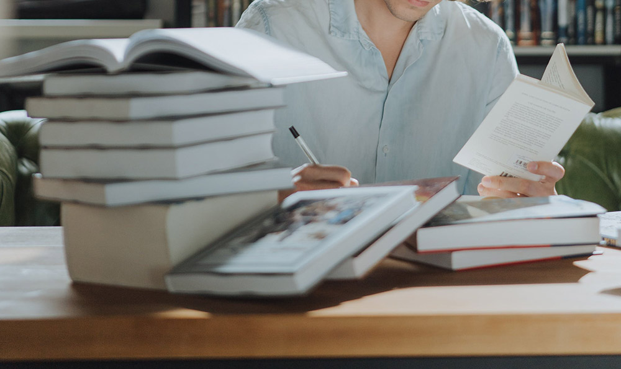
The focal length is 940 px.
Is the open book at pixel x=528, y=121 small enough across to fit a 7 inches opening? Write 1 for yes and 0 for no.

1

How big is the photo book at pixel x=292, y=242 along its longest side? Tell me briefly.

close to 10.2 inches

Which object has the greater depth, the open book at pixel x=528, y=121 or the photo book at pixel x=292, y=242? Answer in a sentence.

The open book is the farther one.

What is the length of the open book at pixel x=528, y=121 at its widest or tallest, whichever is longer? Answer in a sentence.

My estimate is 7.0 inches.

Compute the real length of the hardcover book at pixel x=164, y=186. Tell me briefly.

Around 10.0 inches, longest side.

Estimate how far the hardcover book at pixel x=164, y=186 lies from the photo book at pixel x=292, y=242 in the physical scene. Tell me briefly.

Roughly 5.4 inches.

